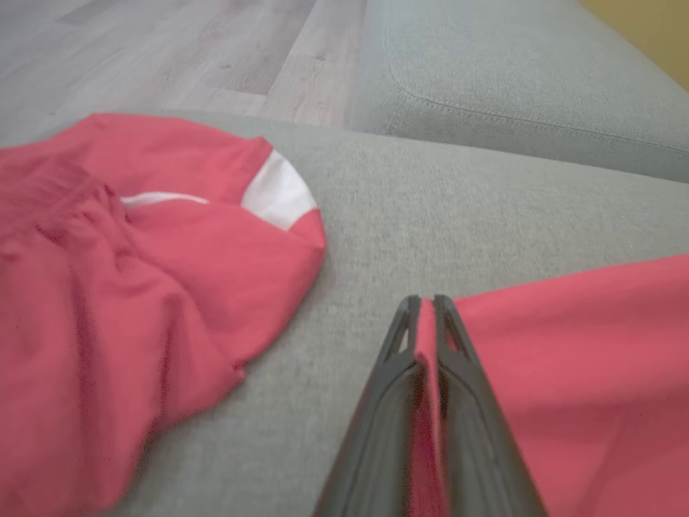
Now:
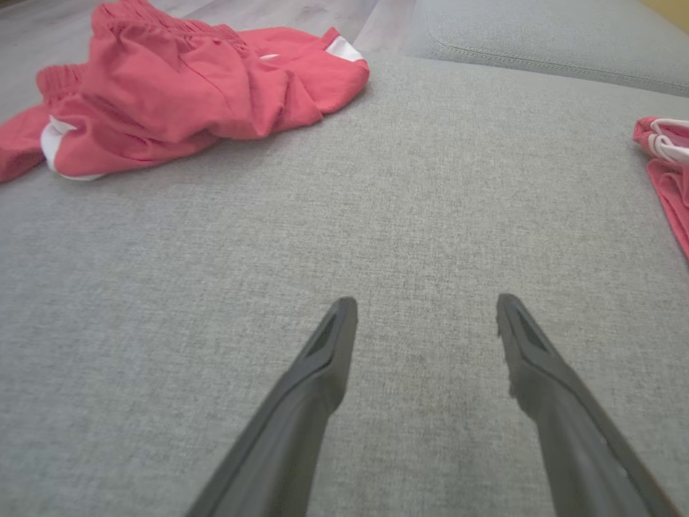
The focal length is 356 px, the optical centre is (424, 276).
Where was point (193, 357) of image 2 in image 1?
out of view
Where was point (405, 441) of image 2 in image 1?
out of view
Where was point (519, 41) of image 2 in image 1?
[502, 94]
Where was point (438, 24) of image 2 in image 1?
[403, 63]
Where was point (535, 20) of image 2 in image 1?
[518, 64]
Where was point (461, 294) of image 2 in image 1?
out of view
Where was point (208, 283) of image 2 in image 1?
out of view
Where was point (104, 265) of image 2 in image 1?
out of view
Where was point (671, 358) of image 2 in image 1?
out of view
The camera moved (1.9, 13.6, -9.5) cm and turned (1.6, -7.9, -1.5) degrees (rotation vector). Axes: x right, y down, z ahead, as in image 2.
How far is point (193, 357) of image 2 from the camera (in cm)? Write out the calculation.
Match in image 1: out of view, so can't triangulate
Depth by eye ≈ 12.4 cm
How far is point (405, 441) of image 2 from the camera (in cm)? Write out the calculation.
Match in image 1: out of view, so can't triangulate
Depth by eye ≈ 11.6 cm
